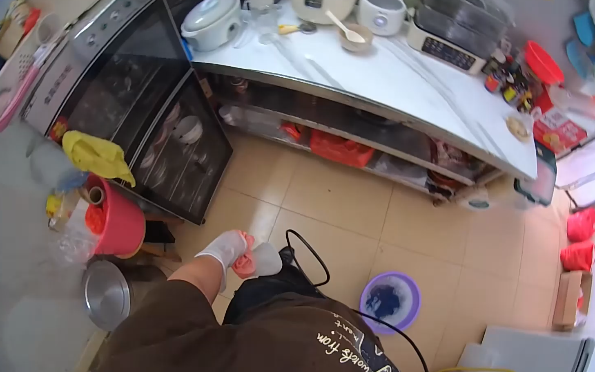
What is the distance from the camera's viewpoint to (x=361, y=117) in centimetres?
107.1

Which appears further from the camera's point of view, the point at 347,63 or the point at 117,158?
the point at 347,63

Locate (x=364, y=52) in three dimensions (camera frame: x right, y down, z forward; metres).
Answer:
(0.234, -0.501, 0.813)

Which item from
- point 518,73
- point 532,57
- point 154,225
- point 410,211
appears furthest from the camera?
point 410,211

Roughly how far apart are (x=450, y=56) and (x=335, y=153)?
75.4 cm

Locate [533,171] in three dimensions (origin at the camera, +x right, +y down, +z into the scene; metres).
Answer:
(0.921, -0.076, 0.657)

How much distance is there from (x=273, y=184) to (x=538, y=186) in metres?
1.431

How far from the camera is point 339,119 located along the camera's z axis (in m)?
1.107

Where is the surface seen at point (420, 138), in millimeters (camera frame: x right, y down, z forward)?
(570, -227, 1059)

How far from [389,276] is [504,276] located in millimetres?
923

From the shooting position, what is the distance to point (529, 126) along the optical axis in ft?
2.195

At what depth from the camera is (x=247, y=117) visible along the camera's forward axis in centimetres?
139.1

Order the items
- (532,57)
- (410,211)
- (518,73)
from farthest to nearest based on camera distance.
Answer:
1. (410,211)
2. (518,73)
3. (532,57)

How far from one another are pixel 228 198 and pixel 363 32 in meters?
1.163

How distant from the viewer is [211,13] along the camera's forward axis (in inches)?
29.65

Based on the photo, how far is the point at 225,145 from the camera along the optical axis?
56.92 inches

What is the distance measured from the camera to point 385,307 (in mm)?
1189

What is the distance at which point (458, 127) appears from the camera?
717 millimetres

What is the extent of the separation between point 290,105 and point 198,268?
0.931 m

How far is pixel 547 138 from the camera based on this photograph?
73.3cm

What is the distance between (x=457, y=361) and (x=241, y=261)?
1.453 m

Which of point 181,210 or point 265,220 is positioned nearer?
point 181,210

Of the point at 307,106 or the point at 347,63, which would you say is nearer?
the point at 347,63
